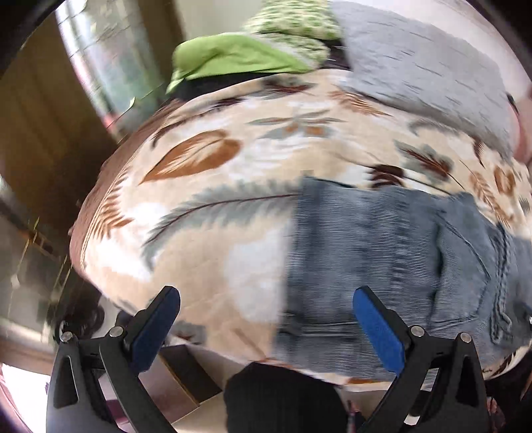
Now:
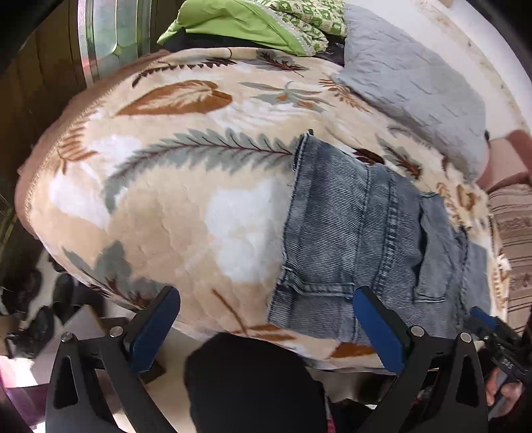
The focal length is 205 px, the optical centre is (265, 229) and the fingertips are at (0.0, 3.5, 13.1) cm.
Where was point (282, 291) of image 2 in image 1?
[283, 334]
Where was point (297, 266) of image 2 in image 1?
[297, 311]
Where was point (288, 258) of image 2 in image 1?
[288, 305]
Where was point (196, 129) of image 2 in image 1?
[210, 186]
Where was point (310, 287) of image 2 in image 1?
[309, 329]
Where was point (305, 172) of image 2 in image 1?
[303, 220]
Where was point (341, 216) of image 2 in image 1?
[341, 259]
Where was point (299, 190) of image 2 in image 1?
[298, 239]
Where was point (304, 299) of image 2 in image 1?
[303, 340]
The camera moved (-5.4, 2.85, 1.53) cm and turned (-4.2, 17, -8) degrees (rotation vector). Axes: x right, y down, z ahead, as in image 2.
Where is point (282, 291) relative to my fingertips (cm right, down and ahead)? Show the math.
In image 1: (283, 334)
Lens distortion: significant, but it mostly cancels in the depth
Corrected for the turn = (283, 334) rotated by (4.2, -17, 8) degrees = (208, 316)
Parallax in x = 208 − 282 = -74 px
Pixels from centre = 208 − 265 = -57 px
Depth = (focal length × move right − pixels from centre × move ahead) ÷ parallax = (205 × (-5.4) − (-57) × 1.53) ÷ (-74) = (-1107 − (-87.21)) ÷ (-74) = -1019.79 ÷ (-74) = 13.8 cm
Right of the camera ≈ 1.2 cm
Down from the camera ≈ 4.4 cm
From the fingertips = (right, down, depth) − fingertips = (1.2, 4.4, 13.8) − (0.0, 3.5, 13.1) = (1.2, 0.9, 0.7) cm
Would closing now pinch that exact spot? maybe
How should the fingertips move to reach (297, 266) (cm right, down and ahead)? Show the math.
In image 1: (297, 311)
Lens distortion: small
Corrected for the turn = (297, 311) rotated by (4.2, -17, 8) degrees = (225, 294)
Parallax in x = 225 − 297 = -72 px
Pixels from centre = 225 − 265 = -40 px
Depth = (focal length × move right − pixels from centre × move ahead) ÷ parallax = (205 × (-5.4) − (-40) × 1.53) ÷ (-72) = (-1107 − (-61.2)) ÷ (-72) = -1045.8 ÷ (-72) = 14.5 cm
Right of the camera = (x − centre x) × depth ÷ focal length = (297 − 265) × 14.5 ÷ 205 = 2.3 cm
Down from the camera = (y − centre y) × depth ÷ focal length = (266 − 229) × 14.5 ÷ 205 = 2.6 cm
From the fingertips = (right, down, depth) − fingertips = (2.3, 2.6, 14.5) − (0.0, 3.5, 13.1) = (2.3, -0.9, 1.4) cm
Would closing now pinch that exact spot? no
